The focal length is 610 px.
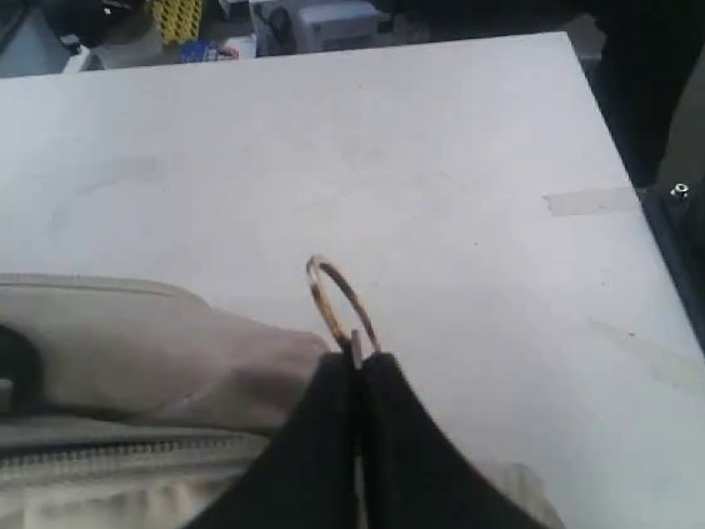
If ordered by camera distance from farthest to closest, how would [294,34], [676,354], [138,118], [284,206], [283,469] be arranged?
[294,34]
[138,118]
[284,206]
[676,354]
[283,469]

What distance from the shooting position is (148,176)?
0.474 m

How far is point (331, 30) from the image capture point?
197.8cm

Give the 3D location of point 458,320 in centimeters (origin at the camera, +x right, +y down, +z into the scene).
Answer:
(5.9, 3.2, 34.8)

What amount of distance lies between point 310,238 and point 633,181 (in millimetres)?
214

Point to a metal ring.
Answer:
[333, 298]

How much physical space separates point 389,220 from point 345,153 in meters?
0.082

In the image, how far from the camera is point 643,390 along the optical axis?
0.308 metres

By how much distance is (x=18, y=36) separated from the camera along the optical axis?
2306mm

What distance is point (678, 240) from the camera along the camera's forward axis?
35.0 cm

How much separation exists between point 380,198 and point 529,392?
169mm

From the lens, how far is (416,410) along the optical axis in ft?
0.308

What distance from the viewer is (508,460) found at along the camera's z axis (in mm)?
296

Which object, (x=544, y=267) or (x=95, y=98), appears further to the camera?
(x=95, y=98)

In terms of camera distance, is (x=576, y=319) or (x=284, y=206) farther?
(x=284, y=206)

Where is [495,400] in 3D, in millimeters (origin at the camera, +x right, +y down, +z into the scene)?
(72, 68, 315)

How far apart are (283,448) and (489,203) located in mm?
343

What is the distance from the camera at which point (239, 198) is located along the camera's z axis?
1.454 ft
